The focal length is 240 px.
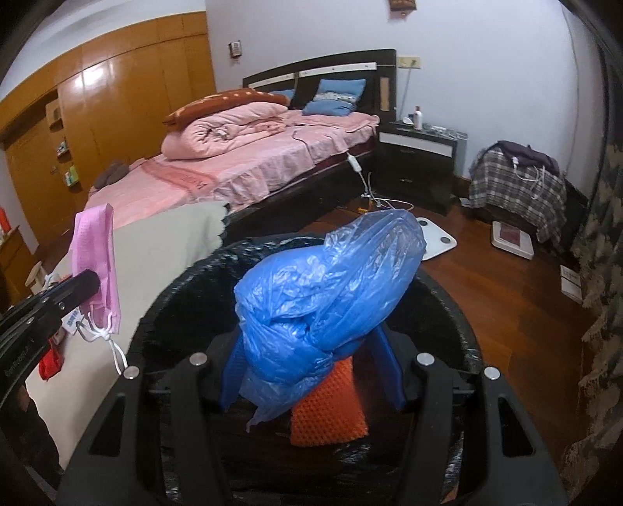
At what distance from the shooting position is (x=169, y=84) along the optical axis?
2.196m

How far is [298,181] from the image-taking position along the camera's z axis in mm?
1172

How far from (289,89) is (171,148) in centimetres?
133.0

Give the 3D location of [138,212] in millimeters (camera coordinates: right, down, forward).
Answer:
(-654, -161, 714)

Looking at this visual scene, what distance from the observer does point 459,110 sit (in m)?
1.104

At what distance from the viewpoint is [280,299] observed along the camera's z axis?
9.4cm

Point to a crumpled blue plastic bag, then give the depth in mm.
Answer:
(327, 288), 92 mm

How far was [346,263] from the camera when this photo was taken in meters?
0.093

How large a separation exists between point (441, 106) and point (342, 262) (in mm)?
1686

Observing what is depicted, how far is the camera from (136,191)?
0.929 metres

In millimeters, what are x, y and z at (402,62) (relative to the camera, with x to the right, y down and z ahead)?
(619, -1329, 1147)

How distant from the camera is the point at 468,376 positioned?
65 millimetres

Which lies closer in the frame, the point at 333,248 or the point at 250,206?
the point at 333,248

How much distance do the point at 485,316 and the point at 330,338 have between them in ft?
2.997

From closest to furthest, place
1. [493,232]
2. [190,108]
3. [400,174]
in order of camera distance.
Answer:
[190,108] < [493,232] < [400,174]

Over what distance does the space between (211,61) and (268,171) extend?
123.70 inches

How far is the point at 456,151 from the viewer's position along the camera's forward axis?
3.353 ft

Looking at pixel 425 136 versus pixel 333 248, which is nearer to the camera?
pixel 333 248
